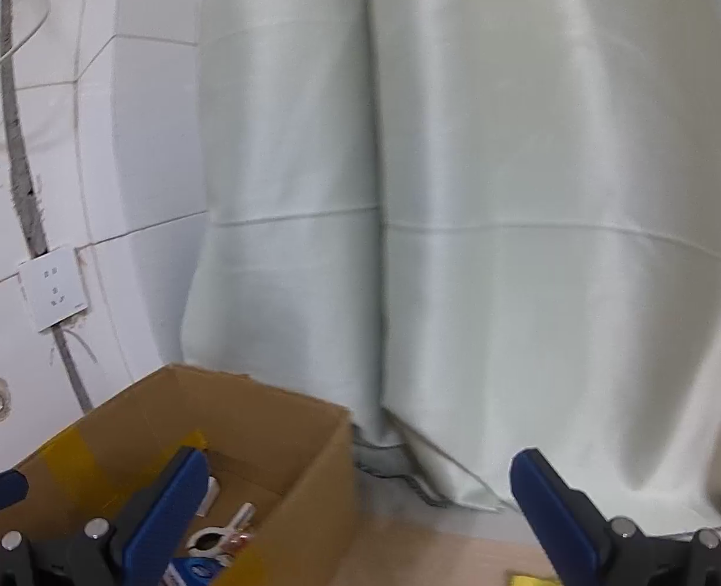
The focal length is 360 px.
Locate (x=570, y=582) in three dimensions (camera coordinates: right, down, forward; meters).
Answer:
(0.051, 0.065, 0.053)

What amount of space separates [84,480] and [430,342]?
14.10 inches

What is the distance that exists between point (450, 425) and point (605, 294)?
176 mm

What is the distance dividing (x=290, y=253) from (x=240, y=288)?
2.28 inches

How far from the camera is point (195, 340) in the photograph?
342mm

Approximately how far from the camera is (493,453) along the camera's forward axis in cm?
31.5

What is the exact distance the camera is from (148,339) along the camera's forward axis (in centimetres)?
37.1

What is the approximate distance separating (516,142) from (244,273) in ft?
0.723

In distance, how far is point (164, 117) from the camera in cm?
34.6

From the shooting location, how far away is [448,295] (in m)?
0.247

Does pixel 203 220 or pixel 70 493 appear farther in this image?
pixel 203 220

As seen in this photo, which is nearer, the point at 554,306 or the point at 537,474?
the point at 537,474

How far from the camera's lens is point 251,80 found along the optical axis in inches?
8.22

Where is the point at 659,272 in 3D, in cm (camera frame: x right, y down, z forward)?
(24.3, -2.8, 22.0)

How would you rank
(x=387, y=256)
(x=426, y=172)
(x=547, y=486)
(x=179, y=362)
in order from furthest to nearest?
(x=179, y=362) → (x=387, y=256) → (x=426, y=172) → (x=547, y=486)

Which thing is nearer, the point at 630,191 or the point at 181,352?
the point at 630,191

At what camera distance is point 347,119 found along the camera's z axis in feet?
0.724

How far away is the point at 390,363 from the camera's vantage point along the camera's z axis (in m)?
0.279

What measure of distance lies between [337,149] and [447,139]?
0.071m

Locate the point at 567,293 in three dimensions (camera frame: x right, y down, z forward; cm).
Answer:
(16.6, -0.5, 25.7)

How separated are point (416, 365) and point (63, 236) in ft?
1.486

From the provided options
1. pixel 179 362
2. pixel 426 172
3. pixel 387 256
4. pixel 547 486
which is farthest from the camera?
pixel 179 362

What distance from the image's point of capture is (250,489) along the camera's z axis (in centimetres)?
36.4
